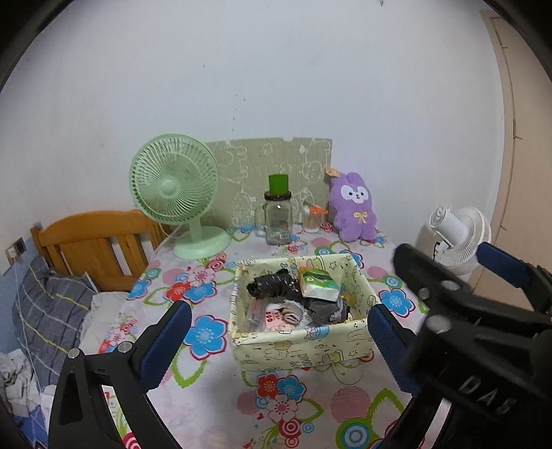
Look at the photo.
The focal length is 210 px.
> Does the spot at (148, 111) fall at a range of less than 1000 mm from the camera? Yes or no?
yes
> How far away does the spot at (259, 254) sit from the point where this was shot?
546 mm
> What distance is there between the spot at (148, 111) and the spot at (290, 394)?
786 mm
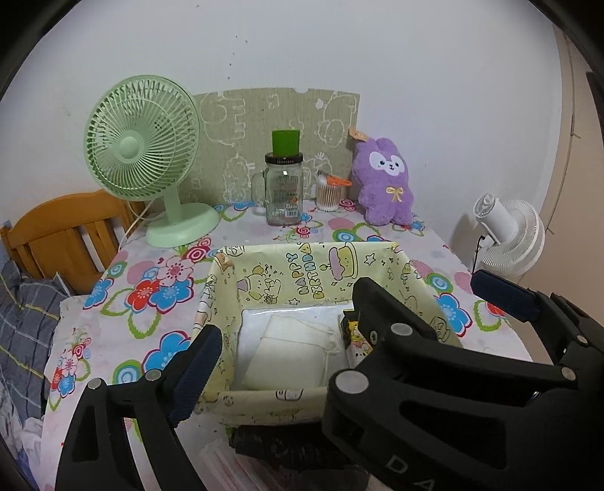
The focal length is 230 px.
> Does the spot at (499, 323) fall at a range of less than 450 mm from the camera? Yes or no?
yes
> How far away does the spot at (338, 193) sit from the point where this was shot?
487 mm
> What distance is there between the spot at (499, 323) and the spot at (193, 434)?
432 mm
